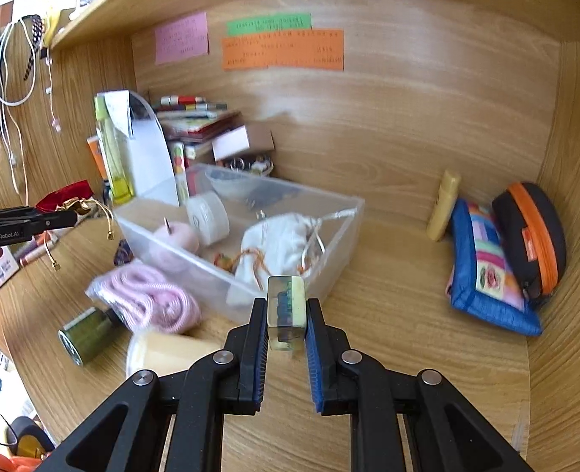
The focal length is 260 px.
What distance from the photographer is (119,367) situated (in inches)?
7.43

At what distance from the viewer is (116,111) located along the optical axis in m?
0.314

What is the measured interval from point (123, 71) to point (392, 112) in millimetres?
558

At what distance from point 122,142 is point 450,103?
55.3 centimetres

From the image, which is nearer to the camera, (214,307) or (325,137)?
(214,307)

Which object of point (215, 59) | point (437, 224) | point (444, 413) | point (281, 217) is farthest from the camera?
point (215, 59)

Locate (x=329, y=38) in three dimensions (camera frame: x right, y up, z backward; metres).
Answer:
(0.058, 0.278, -0.287)

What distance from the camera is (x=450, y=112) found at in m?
0.277

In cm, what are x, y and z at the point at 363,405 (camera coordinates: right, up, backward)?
(1.9, -4.2, -5.4)

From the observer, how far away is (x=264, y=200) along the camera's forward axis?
35.9 cm

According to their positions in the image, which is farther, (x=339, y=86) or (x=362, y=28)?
(x=339, y=86)

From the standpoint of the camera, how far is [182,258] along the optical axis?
0.705 feet

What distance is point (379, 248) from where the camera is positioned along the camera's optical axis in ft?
1.096

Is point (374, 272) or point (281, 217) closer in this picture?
point (281, 217)

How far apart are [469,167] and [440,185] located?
0.059 meters

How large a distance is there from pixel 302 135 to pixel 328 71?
0.375ft

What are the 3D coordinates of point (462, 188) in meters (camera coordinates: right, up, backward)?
(0.257, 0.072, -0.323)

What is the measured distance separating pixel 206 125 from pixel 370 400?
0.388m

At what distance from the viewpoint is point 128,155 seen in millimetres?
415

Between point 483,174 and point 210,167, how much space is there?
40.5 centimetres

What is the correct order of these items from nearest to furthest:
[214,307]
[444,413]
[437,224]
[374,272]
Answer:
1. [444,413]
2. [214,307]
3. [374,272]
4. [437,224]

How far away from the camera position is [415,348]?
8.45 inches

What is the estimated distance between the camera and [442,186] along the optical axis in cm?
30.4
